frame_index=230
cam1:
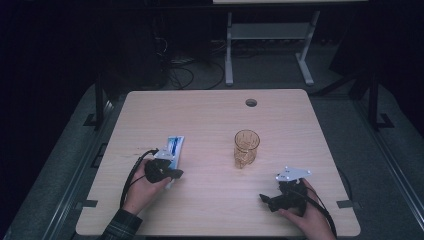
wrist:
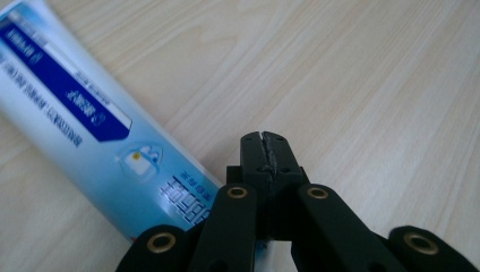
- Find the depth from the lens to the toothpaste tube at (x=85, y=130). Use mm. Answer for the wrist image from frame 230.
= 108
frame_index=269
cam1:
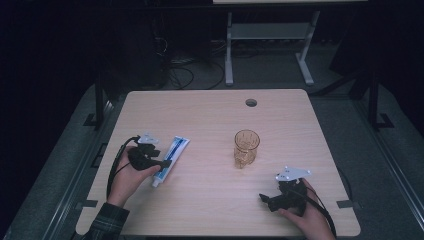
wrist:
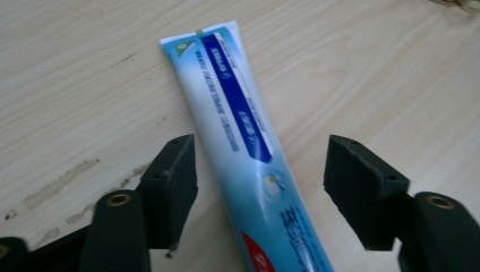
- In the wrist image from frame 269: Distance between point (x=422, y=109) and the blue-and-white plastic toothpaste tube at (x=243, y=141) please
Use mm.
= 139
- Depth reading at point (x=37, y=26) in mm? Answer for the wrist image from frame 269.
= 190
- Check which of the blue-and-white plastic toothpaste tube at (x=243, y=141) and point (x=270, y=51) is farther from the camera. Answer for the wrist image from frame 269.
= point (x=270, y=51)
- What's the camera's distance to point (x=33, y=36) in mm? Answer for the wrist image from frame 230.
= 119
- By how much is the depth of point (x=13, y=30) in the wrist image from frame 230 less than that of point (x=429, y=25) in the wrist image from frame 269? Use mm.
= 90
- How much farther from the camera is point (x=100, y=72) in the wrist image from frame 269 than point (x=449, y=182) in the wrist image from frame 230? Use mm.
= 40
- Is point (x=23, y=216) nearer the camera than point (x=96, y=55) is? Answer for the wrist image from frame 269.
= yes
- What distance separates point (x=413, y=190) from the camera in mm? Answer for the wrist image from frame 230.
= 133
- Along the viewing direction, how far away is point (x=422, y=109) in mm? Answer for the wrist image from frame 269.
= 179
